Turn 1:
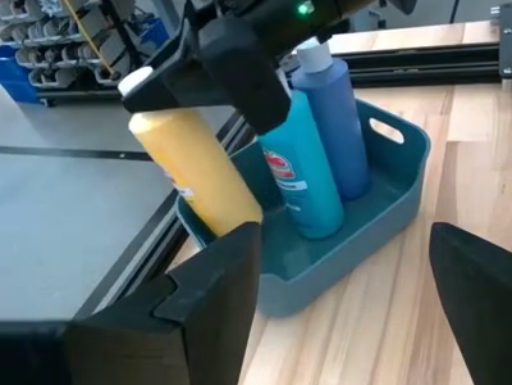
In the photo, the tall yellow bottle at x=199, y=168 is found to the left of the gripper.
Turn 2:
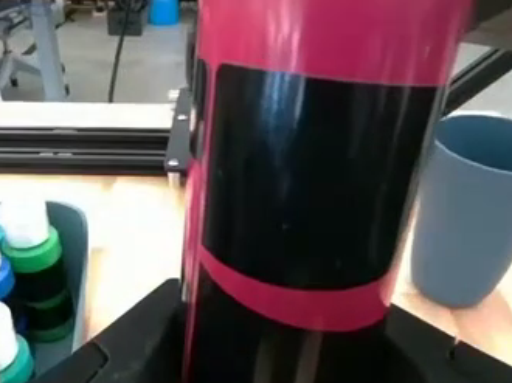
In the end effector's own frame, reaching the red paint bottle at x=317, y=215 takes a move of 0.004 m to the right, 0.033 m up and 0.033 m back.
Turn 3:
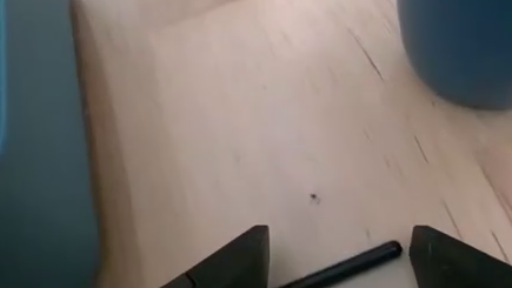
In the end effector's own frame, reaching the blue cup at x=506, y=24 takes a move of 0.036 m to the right, 0.059 m up and 0.001 m back.
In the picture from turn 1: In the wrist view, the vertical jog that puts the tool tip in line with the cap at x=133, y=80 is 0.017 m up.
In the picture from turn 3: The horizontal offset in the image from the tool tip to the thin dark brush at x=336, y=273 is 0.003 m to the left.
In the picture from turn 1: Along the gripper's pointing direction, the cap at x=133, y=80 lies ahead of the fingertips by 0.195 m.
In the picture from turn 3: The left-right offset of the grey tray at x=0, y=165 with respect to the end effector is 0.081 m to the left.
